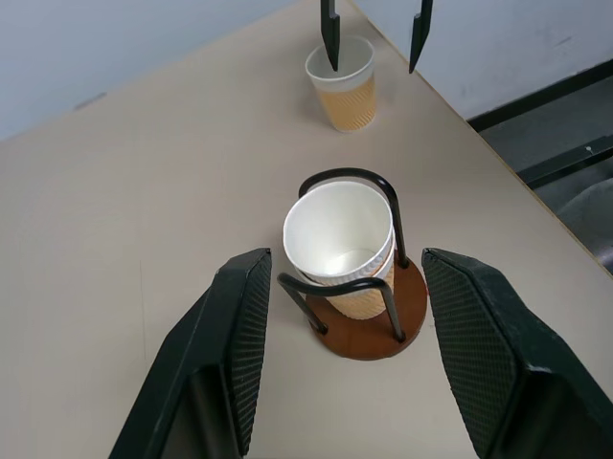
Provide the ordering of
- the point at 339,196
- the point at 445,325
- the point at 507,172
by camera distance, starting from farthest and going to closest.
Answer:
the point at 507,172, the point at 339,196, the point at 445,325

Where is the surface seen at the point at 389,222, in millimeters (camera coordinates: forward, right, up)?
(237, 52, 6)

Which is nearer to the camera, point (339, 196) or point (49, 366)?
point (339, 196)

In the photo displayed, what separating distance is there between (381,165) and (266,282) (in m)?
0.319

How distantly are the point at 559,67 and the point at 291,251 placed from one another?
50.55 inches

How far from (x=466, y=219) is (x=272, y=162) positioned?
0.720ft

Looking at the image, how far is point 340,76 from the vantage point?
1.289 ft

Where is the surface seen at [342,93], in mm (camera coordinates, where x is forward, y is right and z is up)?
(378, 36, 139)

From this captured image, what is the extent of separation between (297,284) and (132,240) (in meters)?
0.284

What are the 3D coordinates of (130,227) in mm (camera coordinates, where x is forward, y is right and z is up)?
(449, -210, 5)

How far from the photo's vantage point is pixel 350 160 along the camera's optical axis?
1.339ft

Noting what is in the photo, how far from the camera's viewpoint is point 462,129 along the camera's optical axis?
385mm

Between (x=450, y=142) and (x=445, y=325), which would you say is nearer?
(x=445, y=325)

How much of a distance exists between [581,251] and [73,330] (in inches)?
19.12

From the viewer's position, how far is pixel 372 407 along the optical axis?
0.276 meters

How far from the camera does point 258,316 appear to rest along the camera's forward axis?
82 mm

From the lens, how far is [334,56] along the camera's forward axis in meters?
0.356

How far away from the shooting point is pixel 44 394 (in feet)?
1.200

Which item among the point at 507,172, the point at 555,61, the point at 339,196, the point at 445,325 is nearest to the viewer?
the point at 445,325

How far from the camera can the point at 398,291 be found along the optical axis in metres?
0.309

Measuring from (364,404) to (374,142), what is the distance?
26.3 cm

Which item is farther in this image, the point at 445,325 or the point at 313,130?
the point at 313,130

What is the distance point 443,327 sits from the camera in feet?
0.298
